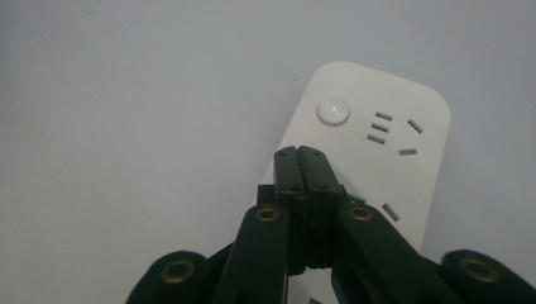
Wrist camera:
[request] The small round button — depth? Use a full sentence.
[reply] The small round button is at a depth of 12.7 cm.
[request] What would you say the width of the small round button is? Use a full sentence.
[reply] Width-wise, the small round button comes in at 1.4 cm.
